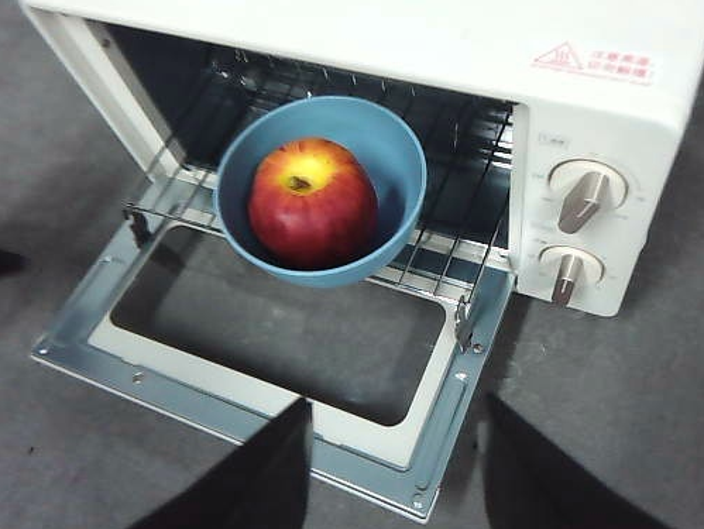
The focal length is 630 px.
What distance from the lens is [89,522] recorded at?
41.8cm

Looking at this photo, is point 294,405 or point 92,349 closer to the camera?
point 294,405

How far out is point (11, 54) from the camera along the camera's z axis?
0.69m

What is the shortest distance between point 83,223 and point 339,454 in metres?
0.31

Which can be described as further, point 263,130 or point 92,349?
point 92,349

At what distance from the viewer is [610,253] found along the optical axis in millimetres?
337

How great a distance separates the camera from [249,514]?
8.5 centimetres

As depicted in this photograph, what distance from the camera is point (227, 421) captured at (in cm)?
41.7

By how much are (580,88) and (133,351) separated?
348 millimetres

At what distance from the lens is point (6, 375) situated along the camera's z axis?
0.49 meters

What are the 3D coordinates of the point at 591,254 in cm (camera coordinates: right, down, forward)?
(13.3, -0.5, 34.5)

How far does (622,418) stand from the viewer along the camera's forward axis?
1.276ft

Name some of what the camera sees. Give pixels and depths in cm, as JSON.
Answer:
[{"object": "red apple", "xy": [311, 202], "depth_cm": 33.5}]

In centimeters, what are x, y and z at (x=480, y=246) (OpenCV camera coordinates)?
(8.2, -1.2, 39.9)

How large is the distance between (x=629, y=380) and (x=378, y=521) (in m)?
0.18

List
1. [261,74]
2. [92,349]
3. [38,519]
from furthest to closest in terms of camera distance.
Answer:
1. [261,74]
2. [92,349]
3. [38,519]

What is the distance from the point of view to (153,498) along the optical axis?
420mm

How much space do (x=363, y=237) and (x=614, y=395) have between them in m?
0.19
